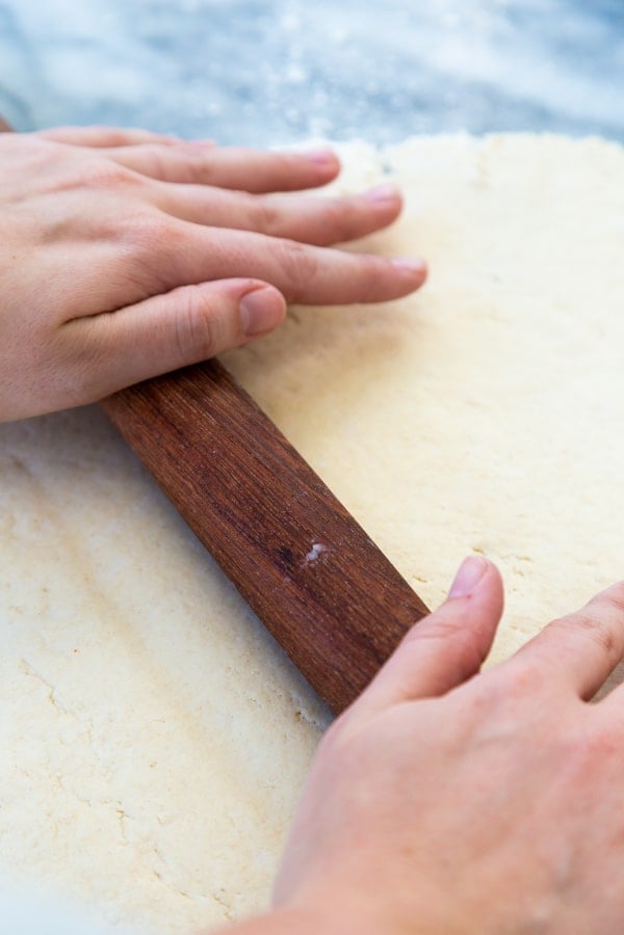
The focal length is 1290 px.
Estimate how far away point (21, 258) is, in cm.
39.5
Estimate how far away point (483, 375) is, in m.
0.439
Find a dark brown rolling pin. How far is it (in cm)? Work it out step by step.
Position in the image: (270, 526)
Edges: (152, 379), (380, 663)
Size in pixels = √((380 − 152)² + (663 − 379)²) = 364 px
Real size ≈ 10.5 cm
Depth = focal length × real size ÷ size in pixels = 1290 × 10.5 ÷ 364 = 37.2 cm
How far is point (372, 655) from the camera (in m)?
0.344
